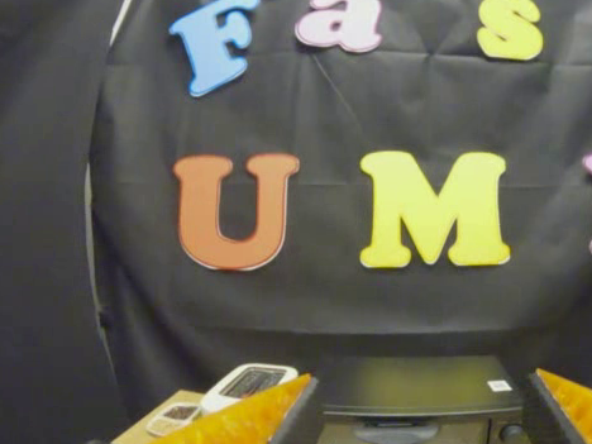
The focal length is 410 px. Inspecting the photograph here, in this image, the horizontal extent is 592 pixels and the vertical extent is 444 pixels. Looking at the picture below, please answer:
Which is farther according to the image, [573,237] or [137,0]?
[137,0]

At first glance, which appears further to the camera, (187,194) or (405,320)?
(187,194)

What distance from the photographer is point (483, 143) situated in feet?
3.041

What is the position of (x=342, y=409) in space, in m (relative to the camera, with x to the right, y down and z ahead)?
(0.045, 0.282, 0.496)

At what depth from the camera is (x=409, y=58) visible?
99.4 centimetres

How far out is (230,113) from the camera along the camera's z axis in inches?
41.97

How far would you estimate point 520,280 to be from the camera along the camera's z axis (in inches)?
32.55

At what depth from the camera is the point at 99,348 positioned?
38.81 inches

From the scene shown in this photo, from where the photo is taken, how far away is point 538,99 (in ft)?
2.987

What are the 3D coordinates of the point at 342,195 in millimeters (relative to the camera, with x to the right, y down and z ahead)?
(107, -71, 969)

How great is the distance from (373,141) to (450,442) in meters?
0.779

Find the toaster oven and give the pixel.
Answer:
(418, 421)

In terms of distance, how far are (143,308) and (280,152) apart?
58.0 centimetres

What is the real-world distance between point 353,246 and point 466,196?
11.66 inches

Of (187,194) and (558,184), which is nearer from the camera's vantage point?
(558,184)

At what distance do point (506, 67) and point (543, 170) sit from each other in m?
0.348

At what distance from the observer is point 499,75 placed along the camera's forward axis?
940mm

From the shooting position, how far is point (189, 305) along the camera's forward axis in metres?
0.993
